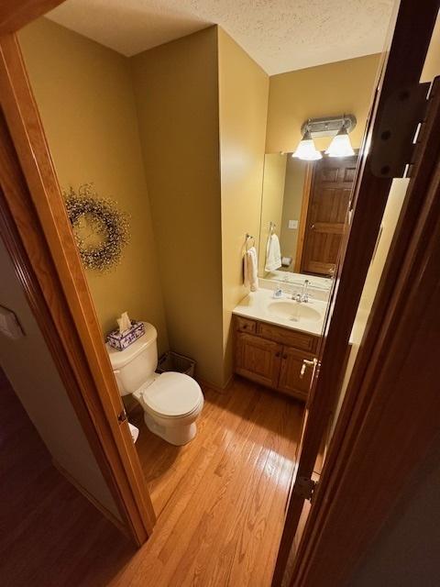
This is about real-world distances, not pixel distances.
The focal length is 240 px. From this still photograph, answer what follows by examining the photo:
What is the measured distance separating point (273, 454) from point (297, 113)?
239 centimetres

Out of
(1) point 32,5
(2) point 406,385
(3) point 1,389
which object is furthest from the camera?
(3) point 1,389

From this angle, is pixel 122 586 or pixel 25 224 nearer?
pixel 25 224

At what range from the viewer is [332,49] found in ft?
4.43

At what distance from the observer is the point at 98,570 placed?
3.82 feet

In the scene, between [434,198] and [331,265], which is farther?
[331,265]

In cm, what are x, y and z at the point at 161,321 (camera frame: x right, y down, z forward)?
(-52, 25, 214)

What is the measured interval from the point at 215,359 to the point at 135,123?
5.92ft

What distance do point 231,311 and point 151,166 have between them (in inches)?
47.1

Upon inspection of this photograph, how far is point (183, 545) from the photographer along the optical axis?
125 centimetres

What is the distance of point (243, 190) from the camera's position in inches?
68.0

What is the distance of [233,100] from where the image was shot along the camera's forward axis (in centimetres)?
139

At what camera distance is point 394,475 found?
0.35m

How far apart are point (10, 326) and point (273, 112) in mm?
2057

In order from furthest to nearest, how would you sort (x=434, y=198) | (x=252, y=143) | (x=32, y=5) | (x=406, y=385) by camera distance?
(x=252, y=143) > (x=32, y=5) > (x=406, y=385) > (x=434, y=198)

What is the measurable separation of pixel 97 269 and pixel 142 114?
1.03m

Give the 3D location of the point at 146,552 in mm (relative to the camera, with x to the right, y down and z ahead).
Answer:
(-378, 1328, 1226)

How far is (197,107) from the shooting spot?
1.34 m

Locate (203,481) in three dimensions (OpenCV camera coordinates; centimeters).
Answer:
(-11, 119, 151)

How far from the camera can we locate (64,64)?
1182mm

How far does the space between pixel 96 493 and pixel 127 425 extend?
2.16 feet

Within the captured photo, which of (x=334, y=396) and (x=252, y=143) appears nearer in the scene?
(x=334, y=396)

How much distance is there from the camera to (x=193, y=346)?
6.97ft
